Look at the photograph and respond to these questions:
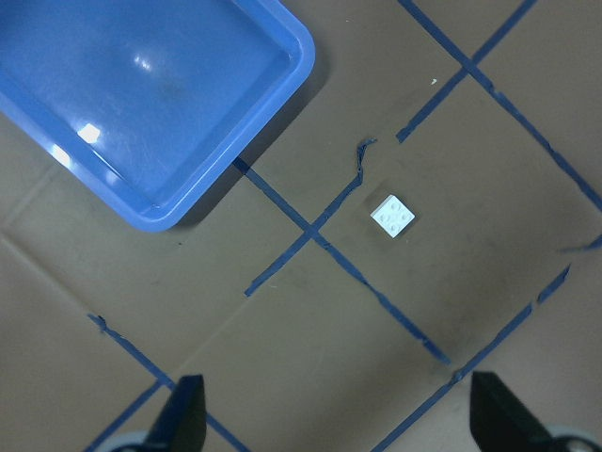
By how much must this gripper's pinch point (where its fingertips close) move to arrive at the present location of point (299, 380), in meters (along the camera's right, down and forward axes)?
(-0.015, 0.116, 0.335)

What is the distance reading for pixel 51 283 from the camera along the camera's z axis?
18.86 inches

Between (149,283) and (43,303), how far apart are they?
0.120 m

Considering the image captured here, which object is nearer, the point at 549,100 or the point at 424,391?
the point at 549,100

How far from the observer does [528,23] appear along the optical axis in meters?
0.446

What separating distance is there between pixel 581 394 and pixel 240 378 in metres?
0.391

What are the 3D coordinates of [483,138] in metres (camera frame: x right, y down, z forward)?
(0.192, -0.094, 0.461)

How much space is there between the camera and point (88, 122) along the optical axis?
1.500ft

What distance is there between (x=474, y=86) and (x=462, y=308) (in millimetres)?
239

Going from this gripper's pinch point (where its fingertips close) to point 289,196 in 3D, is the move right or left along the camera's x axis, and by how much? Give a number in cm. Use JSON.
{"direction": "left", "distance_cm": 2.6}

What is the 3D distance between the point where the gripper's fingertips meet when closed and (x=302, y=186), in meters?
0.324

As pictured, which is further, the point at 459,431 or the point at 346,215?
the point at 459,431

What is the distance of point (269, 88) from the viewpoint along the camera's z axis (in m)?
0.452

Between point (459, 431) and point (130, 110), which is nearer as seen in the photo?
point (130, 110)

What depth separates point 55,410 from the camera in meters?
0.499

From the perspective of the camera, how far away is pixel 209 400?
498 mm

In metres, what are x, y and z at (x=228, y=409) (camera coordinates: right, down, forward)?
(-0.085, 0.208, 0.500)

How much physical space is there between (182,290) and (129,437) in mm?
187

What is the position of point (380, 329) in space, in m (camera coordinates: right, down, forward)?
(0.087, 0.113, 0.488)

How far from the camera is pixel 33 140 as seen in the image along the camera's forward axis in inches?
18.10

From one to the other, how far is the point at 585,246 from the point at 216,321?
1.356 feet

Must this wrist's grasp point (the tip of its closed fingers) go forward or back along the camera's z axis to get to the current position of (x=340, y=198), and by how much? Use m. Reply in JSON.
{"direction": "forward", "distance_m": 0.309}

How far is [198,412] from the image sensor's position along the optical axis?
5.42 inches

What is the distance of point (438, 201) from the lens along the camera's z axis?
0.470 metres

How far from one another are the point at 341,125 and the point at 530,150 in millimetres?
202
